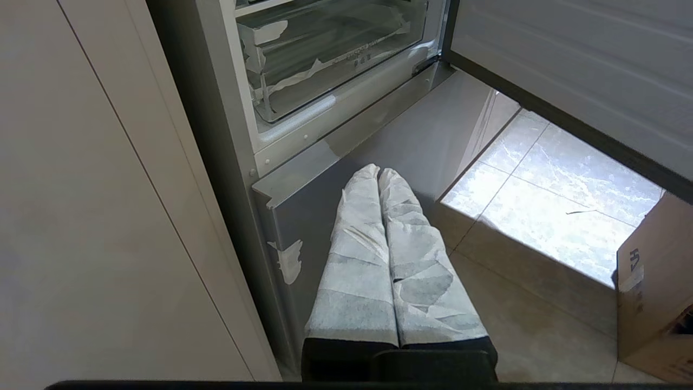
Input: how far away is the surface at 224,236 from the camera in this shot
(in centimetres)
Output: 55.0 centimetres
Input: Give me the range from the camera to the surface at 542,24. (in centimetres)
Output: 62.6 centimetres
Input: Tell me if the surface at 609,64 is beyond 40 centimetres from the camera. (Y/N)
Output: Y
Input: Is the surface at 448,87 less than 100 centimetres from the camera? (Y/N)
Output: Y
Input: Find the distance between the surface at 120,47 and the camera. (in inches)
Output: 12.6 inches
